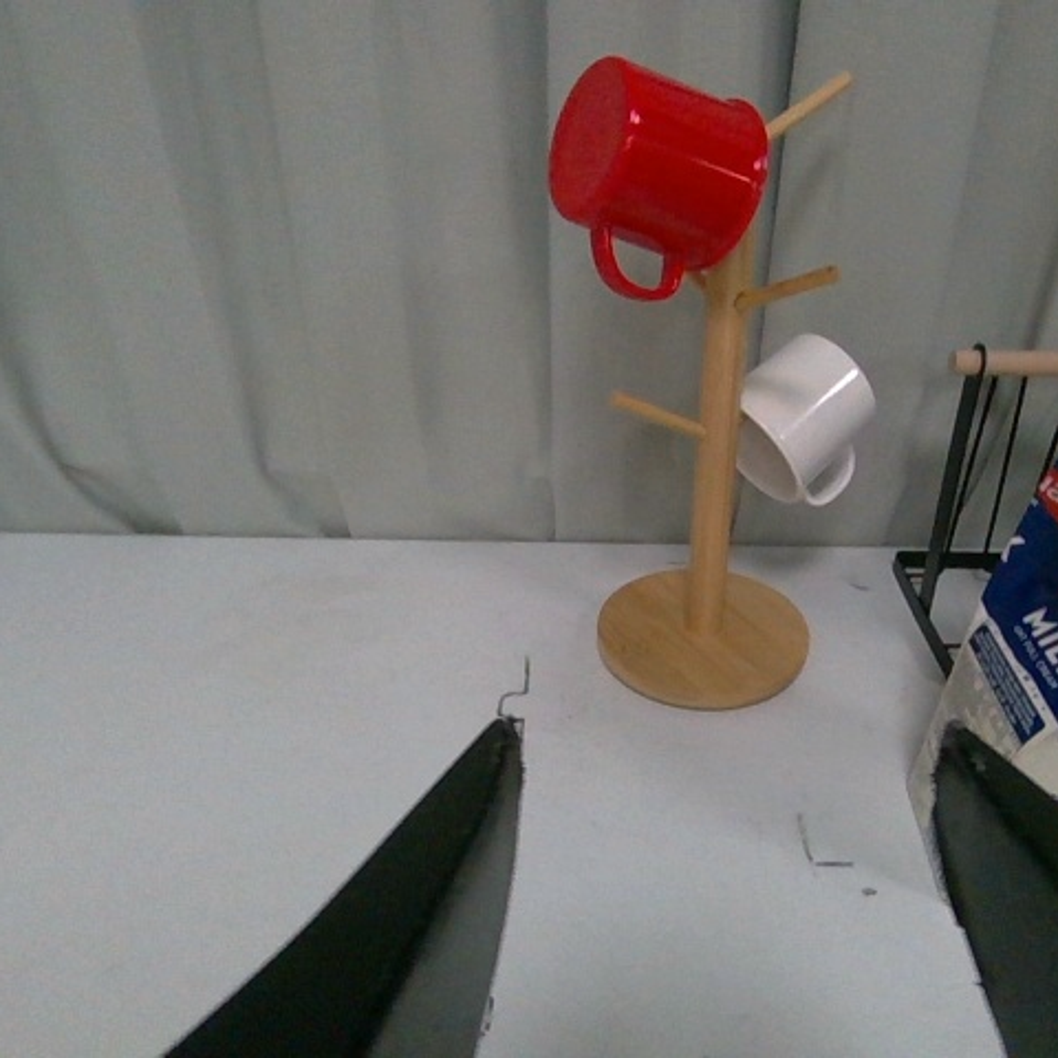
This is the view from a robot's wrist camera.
true width of the cup located at <657, 164> (inches): 4
the wooden mug tree located at <697, 638> vs the cup located at <657, 164> farther: wooden mug tree
range the cup located at <657, 164> to the wooden mug tree located at <697, 638> (inches): 11
